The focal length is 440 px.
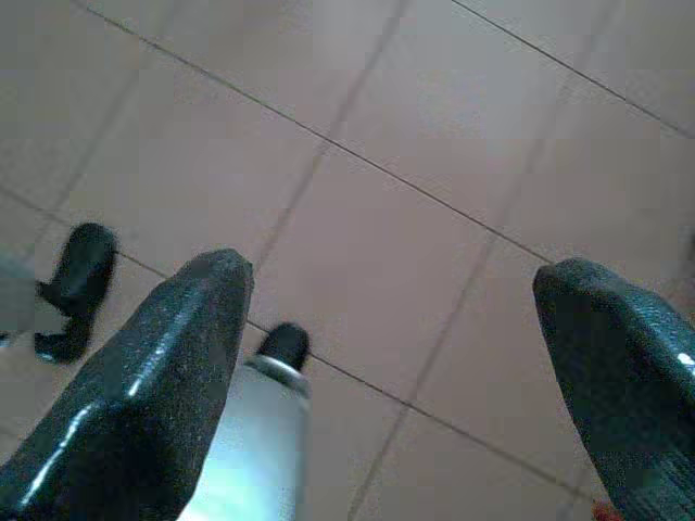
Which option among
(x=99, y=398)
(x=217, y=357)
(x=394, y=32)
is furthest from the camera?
(x=394, y=32)

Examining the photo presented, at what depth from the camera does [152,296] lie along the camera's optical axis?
0.07m

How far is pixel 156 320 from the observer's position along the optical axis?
0.07 metres

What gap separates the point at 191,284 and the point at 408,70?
68.5 cm

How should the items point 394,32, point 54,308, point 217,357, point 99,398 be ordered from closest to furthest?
point 99,398 → point 217,357 → point 54,308 → point 394,32

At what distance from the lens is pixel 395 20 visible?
684mm

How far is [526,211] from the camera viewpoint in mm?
691

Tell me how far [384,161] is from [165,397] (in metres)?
0.64

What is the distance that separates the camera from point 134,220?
63.2 centimetres

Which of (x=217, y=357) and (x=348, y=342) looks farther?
(x=348, y=342)

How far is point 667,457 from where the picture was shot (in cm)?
6.1

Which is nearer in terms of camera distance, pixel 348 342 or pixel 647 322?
pixel 647 322

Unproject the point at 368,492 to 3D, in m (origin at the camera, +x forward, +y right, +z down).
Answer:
(0.647, 0.030, 0.348)

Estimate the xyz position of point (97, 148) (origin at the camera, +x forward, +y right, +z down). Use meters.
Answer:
(0.633, -0.361, -0.154)

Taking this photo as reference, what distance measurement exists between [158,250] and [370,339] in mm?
335

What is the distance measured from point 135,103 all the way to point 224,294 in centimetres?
66.9

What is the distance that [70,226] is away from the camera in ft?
2.04

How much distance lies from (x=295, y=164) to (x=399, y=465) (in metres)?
0.47

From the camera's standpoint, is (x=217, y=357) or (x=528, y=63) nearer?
(x=217, y=357)

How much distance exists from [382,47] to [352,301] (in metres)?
0.39

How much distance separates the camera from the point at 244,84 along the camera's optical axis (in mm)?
657

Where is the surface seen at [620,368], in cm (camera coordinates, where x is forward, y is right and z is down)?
(6.9, 4.3, 1.8)

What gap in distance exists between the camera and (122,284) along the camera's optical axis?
625 mm
